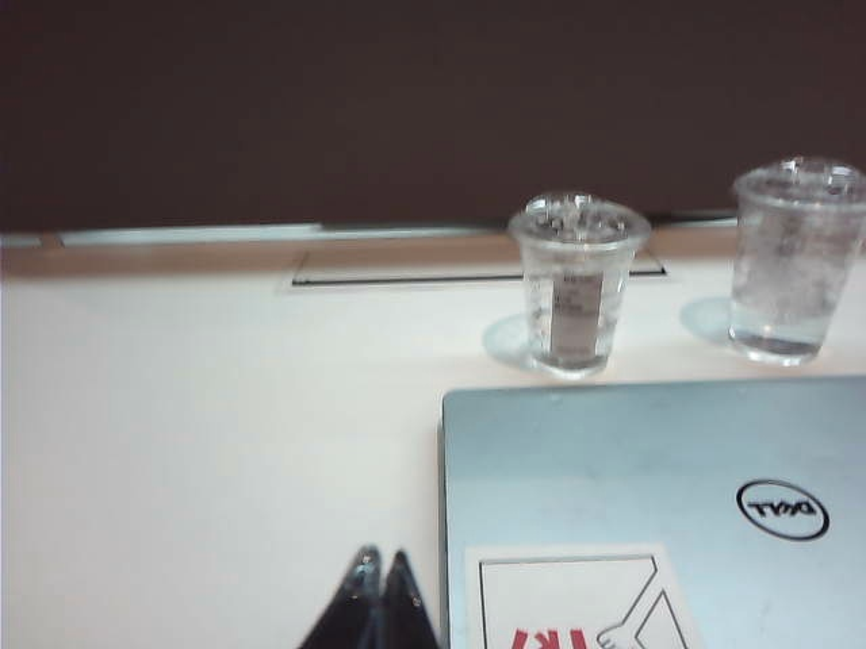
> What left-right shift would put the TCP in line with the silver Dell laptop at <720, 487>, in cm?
14.9 right
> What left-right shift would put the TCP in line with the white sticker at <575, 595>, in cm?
6.4 right
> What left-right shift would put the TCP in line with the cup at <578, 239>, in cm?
9.4 right
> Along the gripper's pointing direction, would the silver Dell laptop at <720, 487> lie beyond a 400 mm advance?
no
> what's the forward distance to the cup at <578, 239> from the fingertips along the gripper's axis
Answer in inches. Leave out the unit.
12.4
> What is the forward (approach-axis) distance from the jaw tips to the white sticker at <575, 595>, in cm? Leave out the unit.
10.9
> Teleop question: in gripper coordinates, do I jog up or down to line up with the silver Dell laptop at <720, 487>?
down
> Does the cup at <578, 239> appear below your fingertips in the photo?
no
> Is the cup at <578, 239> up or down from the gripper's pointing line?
down
